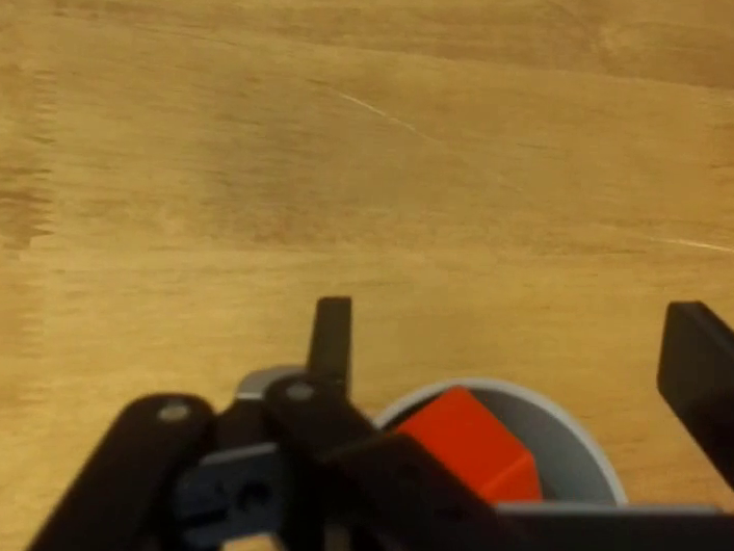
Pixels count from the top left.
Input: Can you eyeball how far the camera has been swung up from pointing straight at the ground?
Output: approx. 24 deg
